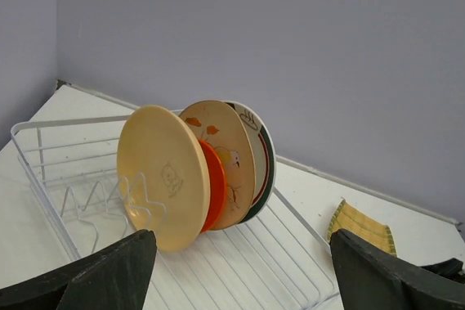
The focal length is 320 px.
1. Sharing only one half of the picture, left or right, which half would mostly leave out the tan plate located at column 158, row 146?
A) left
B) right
B) right
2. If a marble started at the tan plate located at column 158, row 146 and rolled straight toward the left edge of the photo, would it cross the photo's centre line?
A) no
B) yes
A) no
